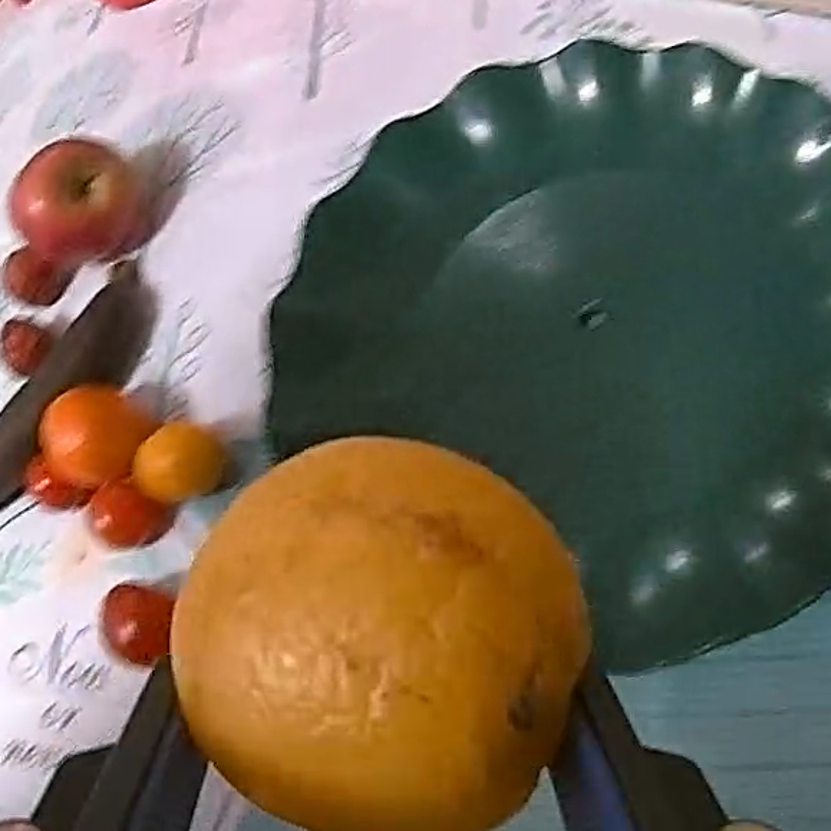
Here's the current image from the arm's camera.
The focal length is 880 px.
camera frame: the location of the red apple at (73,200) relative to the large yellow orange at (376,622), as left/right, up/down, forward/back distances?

14.2cm left, 13.4cm up and 29.7cm forward

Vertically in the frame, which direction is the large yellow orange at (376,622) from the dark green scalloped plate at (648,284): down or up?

down

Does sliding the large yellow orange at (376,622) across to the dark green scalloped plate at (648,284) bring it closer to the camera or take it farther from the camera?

farther

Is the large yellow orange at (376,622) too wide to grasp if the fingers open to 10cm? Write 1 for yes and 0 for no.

0

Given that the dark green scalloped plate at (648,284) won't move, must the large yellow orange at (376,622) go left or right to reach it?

right

